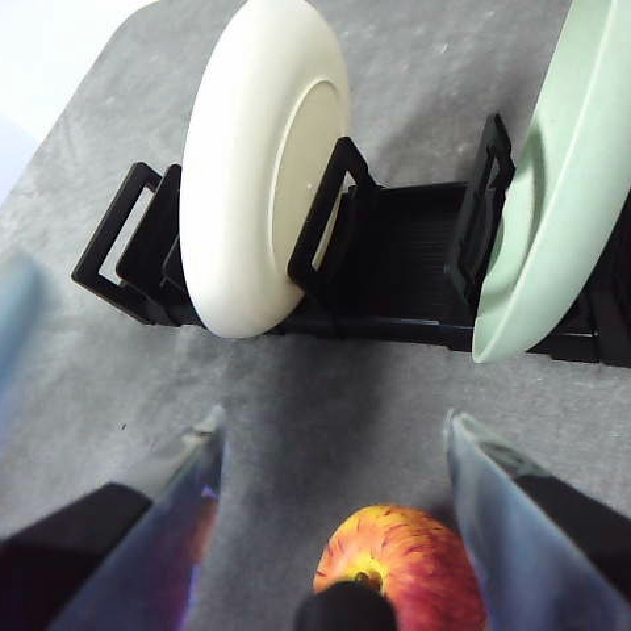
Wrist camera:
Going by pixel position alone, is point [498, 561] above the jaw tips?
no
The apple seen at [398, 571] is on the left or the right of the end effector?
right
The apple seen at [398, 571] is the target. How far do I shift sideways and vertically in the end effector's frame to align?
25 mm right, then 112 mm down
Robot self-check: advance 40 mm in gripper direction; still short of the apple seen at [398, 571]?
yes
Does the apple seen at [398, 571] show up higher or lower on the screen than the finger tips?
lower
